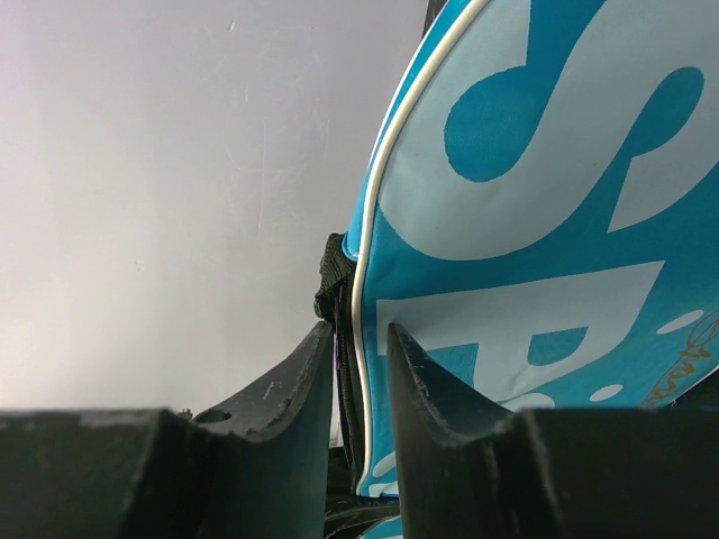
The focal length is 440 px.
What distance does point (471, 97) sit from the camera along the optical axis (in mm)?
97

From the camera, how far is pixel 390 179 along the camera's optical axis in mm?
108

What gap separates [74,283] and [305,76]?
1.647ft

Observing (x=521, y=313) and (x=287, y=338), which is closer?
(x=521, y=313)

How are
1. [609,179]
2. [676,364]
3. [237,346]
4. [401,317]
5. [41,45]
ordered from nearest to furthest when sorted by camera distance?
[609,179]
[401,317]
[676,364]
[41,45]
[237,346]

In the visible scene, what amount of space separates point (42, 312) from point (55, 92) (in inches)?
14.04

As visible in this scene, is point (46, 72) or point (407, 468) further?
point (46, 72)

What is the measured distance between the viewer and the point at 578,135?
4.17 inches

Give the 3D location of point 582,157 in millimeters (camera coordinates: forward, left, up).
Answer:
(110, -55, 29)

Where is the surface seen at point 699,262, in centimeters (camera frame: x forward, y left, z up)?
(14.8, -11.4, 0.4)

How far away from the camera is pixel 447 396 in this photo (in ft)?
0.270

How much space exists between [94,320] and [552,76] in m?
0.839

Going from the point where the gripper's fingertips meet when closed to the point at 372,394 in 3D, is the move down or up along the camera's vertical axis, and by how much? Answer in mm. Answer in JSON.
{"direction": "down", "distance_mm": 25}

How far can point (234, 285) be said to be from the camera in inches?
31.18

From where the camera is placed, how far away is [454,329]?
0.150 m

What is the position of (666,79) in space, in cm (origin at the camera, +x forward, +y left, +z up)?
(10.0, -6.9, 4.5)

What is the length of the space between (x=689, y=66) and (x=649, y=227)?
0.156ft

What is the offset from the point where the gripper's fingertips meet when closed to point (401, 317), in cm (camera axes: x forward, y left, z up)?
(-0.9, -1.4, 0.6)

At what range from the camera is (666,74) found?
0.099 metres

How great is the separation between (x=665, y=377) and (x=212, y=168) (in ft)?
2.148

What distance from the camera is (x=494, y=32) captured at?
0.089 metres

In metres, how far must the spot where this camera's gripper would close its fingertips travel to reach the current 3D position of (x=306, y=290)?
0.694

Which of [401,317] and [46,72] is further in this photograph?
[46,72]

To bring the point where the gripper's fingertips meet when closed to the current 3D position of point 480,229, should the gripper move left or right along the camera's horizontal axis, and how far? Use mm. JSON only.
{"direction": "right", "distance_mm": 34}

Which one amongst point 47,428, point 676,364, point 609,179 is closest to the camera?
point 47,428

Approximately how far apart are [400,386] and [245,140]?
2.161ft

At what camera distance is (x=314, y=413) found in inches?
4.04
